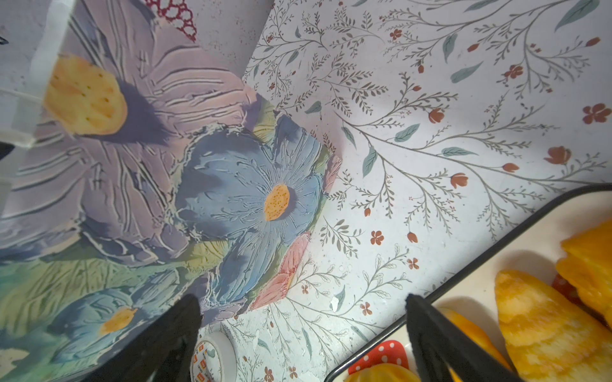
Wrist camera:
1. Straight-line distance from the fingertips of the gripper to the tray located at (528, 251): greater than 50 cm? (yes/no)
No.
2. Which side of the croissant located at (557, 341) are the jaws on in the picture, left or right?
Left.
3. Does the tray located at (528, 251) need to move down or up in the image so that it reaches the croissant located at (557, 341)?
Down.
